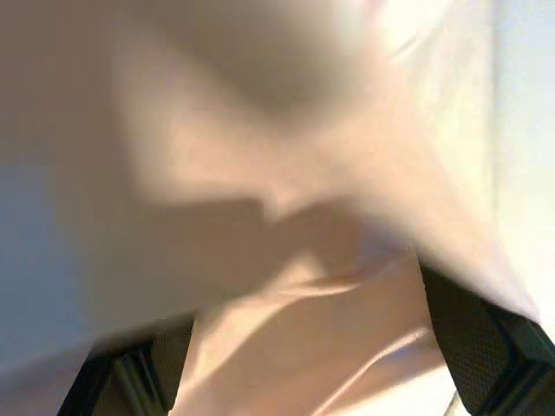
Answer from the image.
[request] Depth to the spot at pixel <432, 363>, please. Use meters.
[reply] Somewhere near 0.091 m.
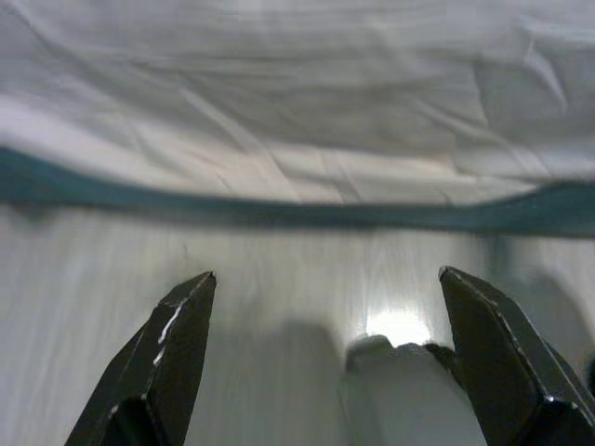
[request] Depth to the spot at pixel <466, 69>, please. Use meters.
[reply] Somewhere near 0.196 m.
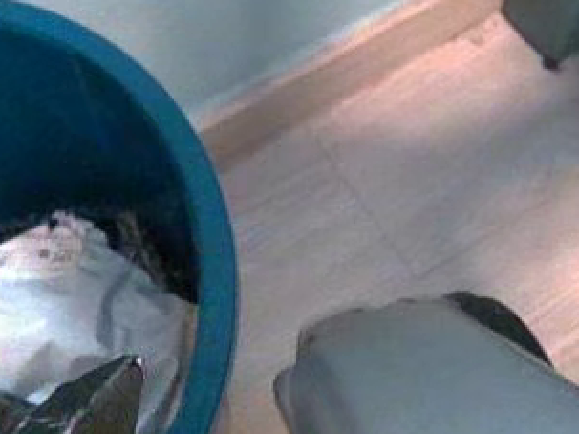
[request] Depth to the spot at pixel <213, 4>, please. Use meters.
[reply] Somewhere near 0.519 m.
